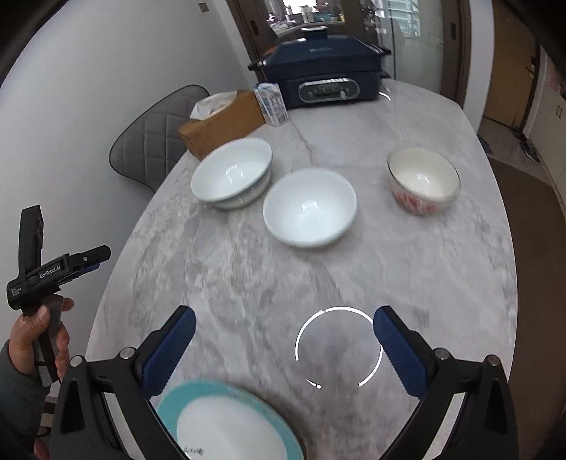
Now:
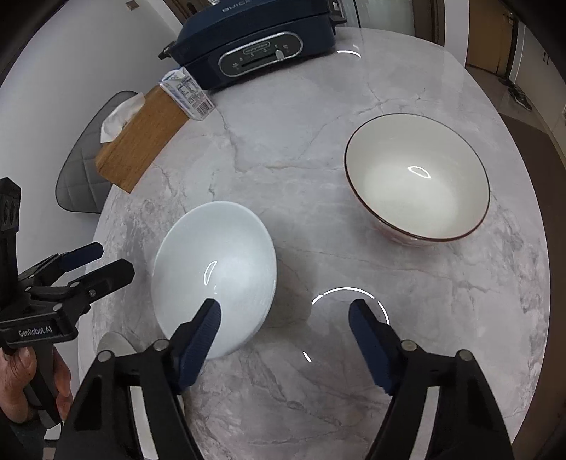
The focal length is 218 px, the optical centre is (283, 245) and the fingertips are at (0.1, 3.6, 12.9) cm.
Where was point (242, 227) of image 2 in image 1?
[331, 184]
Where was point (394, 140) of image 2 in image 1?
[412, 159]
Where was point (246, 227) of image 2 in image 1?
[334, 184]
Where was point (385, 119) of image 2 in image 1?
[408, 149]
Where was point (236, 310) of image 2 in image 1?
[317, 229]
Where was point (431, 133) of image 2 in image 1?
[432, 159]
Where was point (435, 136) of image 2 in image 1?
[434, 158]
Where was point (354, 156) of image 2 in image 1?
[392, 163]
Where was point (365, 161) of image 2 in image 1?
[397, 167]
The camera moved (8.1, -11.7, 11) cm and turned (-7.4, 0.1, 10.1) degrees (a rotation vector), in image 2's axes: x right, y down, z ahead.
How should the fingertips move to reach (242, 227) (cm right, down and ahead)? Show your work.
In image 1: (331, 184)
Lens distortion: too large to triangulate
Depth ≈ 17.0 cm
Right of the camera = (x - centre x) × depth / focal length = (242 - 283) × 17.0 / 218 = -3.2 cm
Down from the camera = (y - centre y) × depth / focal length = (227 - 245) × 17.0 / 218 = -1.4 cm
Offset = (right, down, depth) - fingertips = (-3.2, -1.4, 17.0) - (0.1, 3.6, 12.9) = (-3.3, -5.0, 4.1) cm
Between the fingers? no
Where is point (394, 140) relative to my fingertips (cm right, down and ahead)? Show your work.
In image 1: (412, 159)
Lens distortion: too large to triangulate
Depth ≈ 15.7 cm
Right of the camera ≈ 9.8 cm
Down from the camera ≈ -9.2 cm
Offset = (right, down, depth) - fingertips = (9.8, -9.2, 15.7) - (0.1, 3.6, 12.9) = (9.7, -12.8, 2.8) cm
Between the fingers? no
